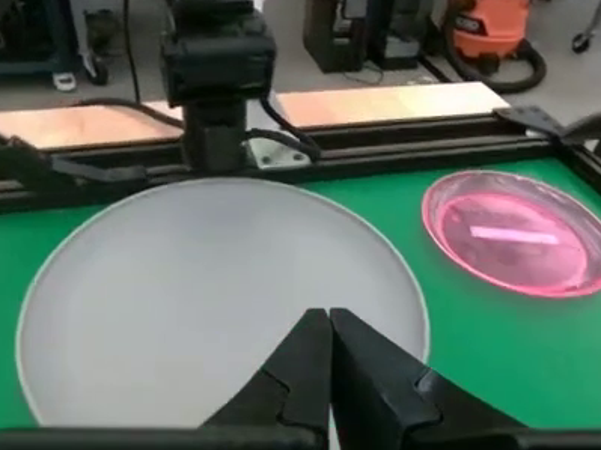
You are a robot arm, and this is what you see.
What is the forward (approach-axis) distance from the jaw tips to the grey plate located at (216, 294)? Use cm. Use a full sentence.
The remaining forward travel before the fingers are even with the grey plate located at (216, 294) is 21.5 cm.

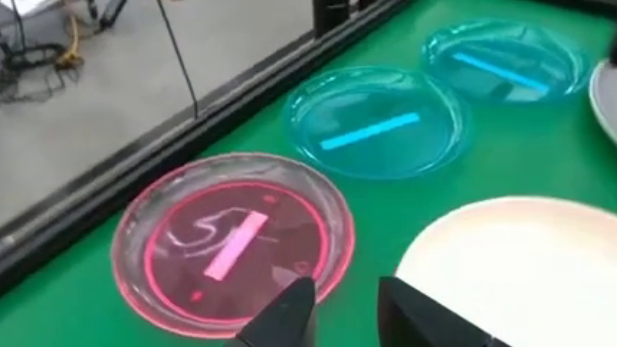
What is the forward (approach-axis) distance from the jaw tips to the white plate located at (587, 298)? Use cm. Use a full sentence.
The remaining forward travel before the fingers are even with the white plate located at (587, 298) is 14.6 cm.

